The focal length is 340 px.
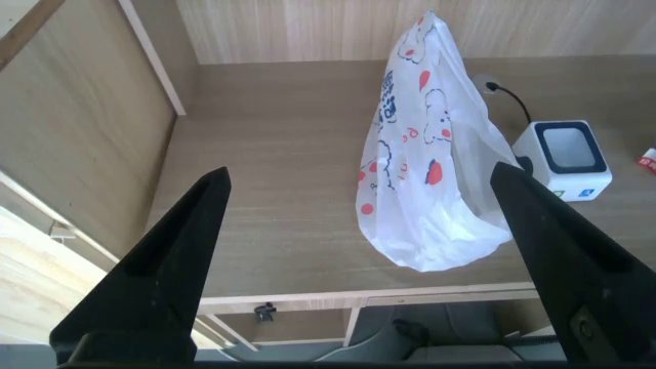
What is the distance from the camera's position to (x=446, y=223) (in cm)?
37.8

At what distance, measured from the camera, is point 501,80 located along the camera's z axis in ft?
2.202

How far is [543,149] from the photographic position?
0.496 m

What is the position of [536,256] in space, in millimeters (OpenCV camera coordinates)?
(62, 18, 98)

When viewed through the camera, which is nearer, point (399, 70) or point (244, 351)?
point (399, 70)

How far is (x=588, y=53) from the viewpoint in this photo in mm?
712

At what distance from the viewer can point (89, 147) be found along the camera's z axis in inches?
15.95

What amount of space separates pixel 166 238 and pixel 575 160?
57.5cm

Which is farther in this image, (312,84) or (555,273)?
(312,84)

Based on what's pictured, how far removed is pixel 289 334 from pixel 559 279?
0.982m

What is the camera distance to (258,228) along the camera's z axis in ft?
1.595

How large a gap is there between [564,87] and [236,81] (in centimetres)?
64.4

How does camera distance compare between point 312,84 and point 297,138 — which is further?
point 312,84

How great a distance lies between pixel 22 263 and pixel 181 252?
0.494 m

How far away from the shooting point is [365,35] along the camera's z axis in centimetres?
64.8

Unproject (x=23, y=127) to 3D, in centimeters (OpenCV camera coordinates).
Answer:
(-28.1, -6.3, 31.8)

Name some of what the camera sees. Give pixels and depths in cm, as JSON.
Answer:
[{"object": "bag", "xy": [431, 153], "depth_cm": 39.0}]

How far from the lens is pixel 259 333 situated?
3.200 ft
